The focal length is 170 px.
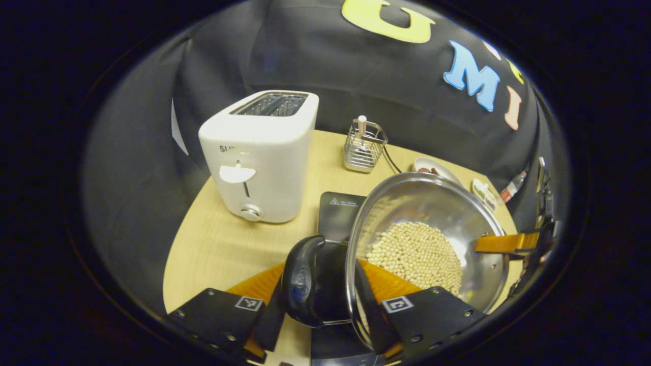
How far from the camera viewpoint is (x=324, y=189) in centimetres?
33.5

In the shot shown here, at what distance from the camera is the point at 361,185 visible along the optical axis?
1.191ft

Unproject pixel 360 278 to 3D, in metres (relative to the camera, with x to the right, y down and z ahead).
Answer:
(0.024, 0.072, 0.094)

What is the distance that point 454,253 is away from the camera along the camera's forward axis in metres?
0.184

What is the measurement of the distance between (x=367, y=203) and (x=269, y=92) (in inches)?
11.64

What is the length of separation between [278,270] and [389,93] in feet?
1.882

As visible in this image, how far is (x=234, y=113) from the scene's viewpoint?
6.79 inches

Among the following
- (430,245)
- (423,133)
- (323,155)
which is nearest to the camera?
(430,245)

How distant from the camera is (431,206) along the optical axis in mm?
210

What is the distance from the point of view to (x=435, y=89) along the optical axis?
36.4 cm

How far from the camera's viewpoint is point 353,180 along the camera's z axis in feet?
1.214

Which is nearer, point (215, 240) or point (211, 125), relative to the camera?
point (211, 125)

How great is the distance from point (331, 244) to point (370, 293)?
11.4 cm

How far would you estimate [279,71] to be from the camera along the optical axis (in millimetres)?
357

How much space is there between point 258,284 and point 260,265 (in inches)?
5.47

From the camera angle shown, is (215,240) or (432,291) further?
(215,240)

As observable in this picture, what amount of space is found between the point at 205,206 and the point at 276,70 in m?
0.463

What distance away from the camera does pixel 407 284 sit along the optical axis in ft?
0.264

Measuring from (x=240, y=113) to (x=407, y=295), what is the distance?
27.1cm

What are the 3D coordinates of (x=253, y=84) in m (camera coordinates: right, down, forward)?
(-0.229, -0.374, 0.379)

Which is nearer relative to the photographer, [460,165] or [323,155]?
[323,155]

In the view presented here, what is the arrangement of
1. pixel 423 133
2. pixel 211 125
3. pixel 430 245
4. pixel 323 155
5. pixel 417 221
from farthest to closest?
pixel 423 133 → pixel 323 155 → pixel 417 221 → pixel 430 245 → pixel 211 125

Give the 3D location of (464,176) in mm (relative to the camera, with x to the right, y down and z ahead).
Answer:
(623, -58, 527)
